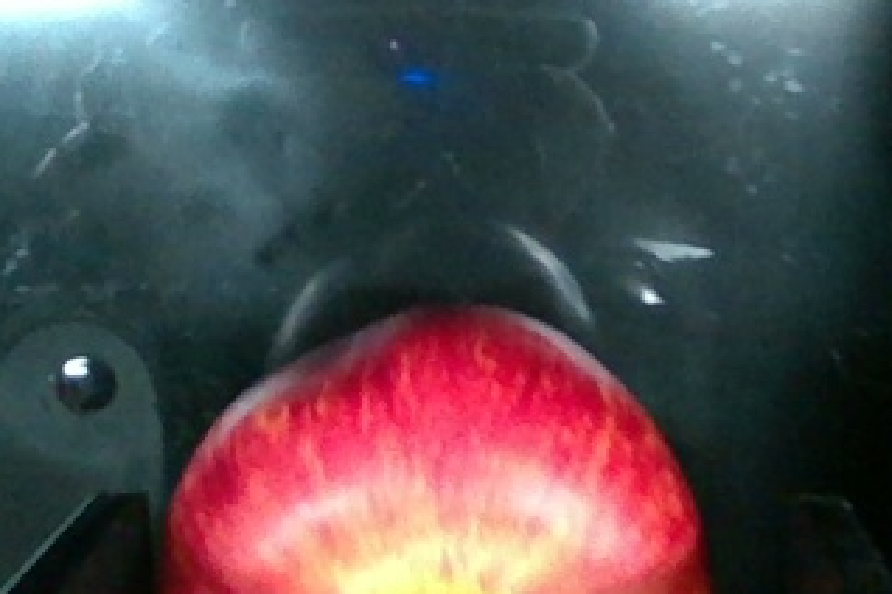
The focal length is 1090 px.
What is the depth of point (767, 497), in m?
0.20
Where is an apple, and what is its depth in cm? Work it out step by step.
Pixel: (438, 570)
Endpoints: (164, 557), (705, 557)
Size in the image = 705 - 164 = 541 px
True size ≈ 6.8 cm
Depth = focal length · true size / size in the image = 1090 · 6.8 / 541 = 13.7 cm
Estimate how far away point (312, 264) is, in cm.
18.6
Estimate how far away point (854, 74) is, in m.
0.19
